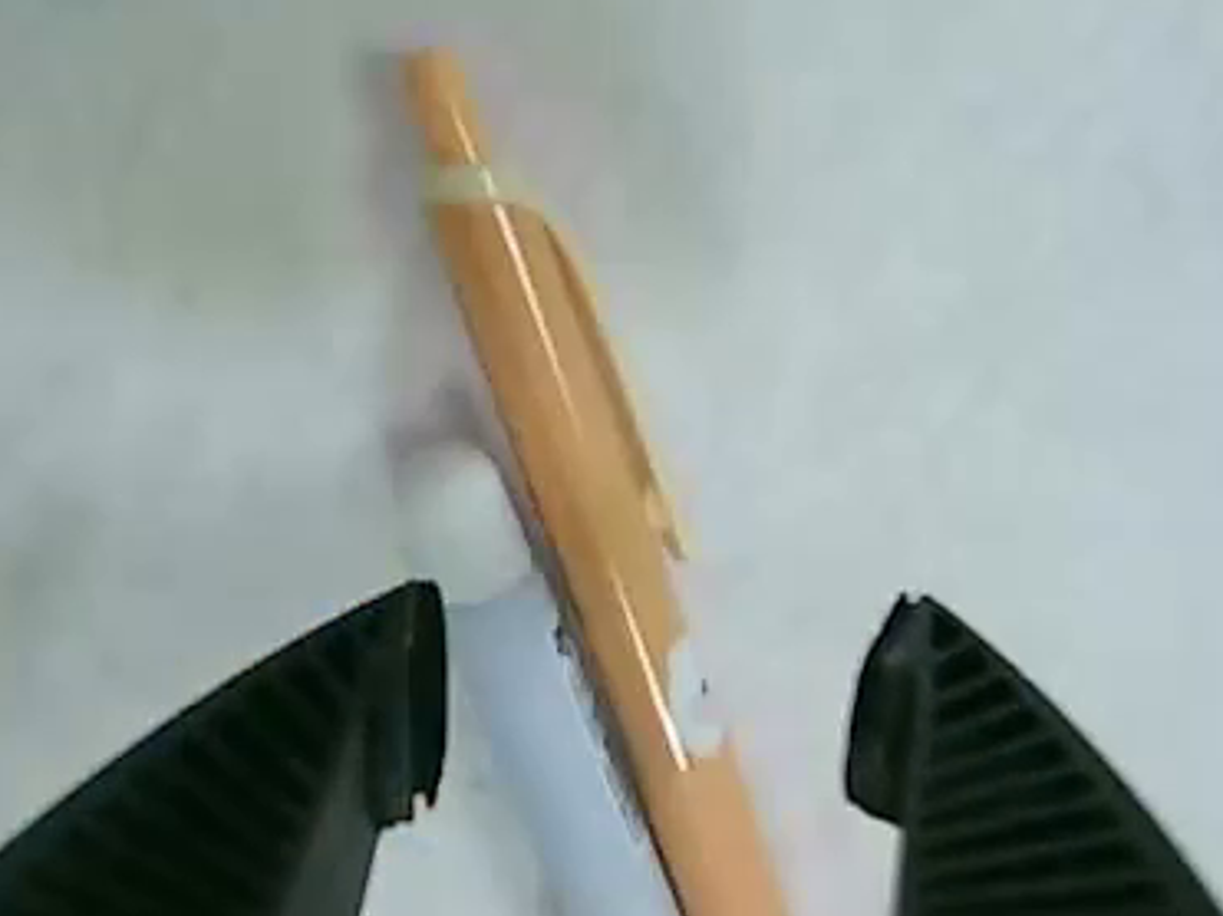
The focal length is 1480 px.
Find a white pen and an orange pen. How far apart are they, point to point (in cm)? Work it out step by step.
White pen: at (509, 654), depth ≈ 16.0 cm
Orange pen: at (562, 397), depth ≈ 15.5 cm
Difference across the image ≈ 2.8 cm
Depth difference = 16.0 − 15.5 = 0.5 cm
Distance = √(difference across the image² + depth difference²) = √(2.8² + 0.5²) = 2.8 cm
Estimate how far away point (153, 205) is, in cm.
15.1
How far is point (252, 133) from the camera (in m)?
0.151
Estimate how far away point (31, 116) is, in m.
0.147
